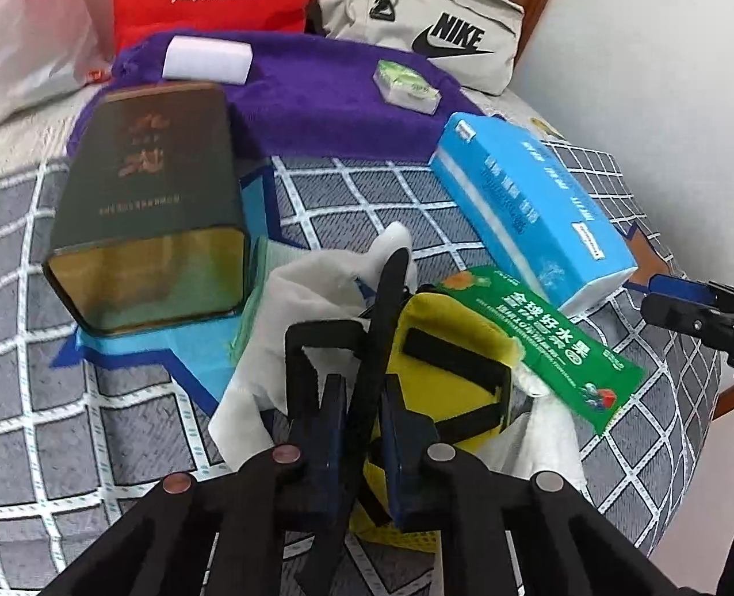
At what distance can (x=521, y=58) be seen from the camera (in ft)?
1.94

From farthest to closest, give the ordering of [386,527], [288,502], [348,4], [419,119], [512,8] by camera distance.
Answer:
[512,8], [348,4], [419,119], [386,527], [288,502]

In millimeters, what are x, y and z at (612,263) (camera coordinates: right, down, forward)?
(147, -20, 175)

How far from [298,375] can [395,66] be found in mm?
347

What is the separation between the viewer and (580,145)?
0.56m

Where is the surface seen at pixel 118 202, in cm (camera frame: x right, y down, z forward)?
(-8.6, -3.3, 9.7)

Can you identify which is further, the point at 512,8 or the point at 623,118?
the point at 623,118

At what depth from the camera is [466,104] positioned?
0.31 metres

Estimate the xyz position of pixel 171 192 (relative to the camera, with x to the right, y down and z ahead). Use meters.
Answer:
(-0.068, -0.037, 0.106)

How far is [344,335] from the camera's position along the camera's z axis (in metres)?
0.11

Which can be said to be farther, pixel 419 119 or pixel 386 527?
pixel 419 119

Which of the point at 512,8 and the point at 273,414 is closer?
the point at 273,414

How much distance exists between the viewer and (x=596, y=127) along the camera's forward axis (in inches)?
20.36

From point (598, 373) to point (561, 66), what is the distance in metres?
0.69

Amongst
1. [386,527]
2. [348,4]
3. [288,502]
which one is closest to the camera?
[288,502]

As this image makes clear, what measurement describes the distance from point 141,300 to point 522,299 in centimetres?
19.2

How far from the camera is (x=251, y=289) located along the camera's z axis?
15.1 cm

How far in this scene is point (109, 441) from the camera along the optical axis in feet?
0.34

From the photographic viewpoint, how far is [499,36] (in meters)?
0.40

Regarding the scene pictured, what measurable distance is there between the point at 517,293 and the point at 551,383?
6.3cm

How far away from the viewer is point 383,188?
0.23 metres

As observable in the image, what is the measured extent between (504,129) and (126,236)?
0.25 metres

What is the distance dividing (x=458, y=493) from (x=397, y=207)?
0.19 metres
